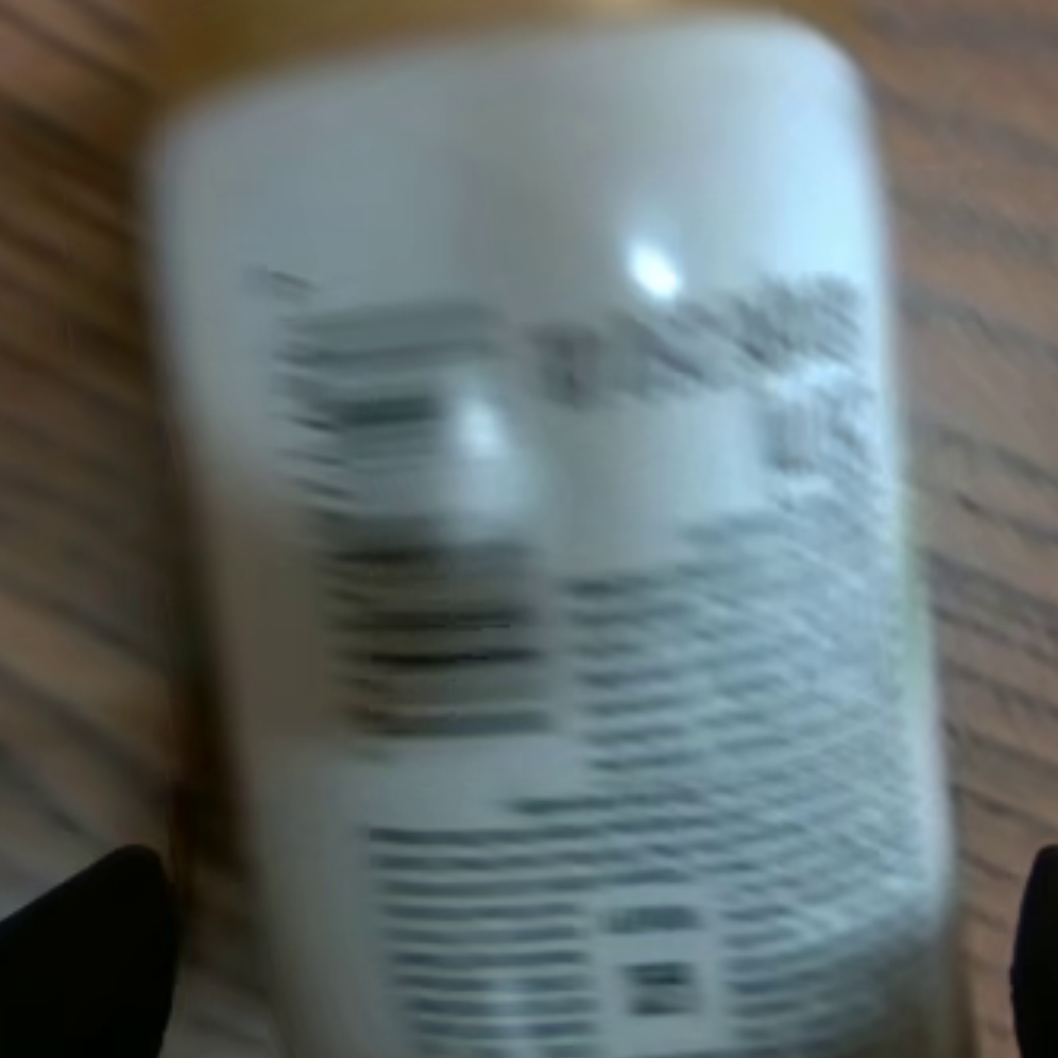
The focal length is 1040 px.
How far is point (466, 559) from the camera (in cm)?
6.3
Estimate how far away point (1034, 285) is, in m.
0.11
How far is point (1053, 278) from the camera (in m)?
0.11
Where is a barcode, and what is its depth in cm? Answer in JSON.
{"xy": [428, 572], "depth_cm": 6.3}
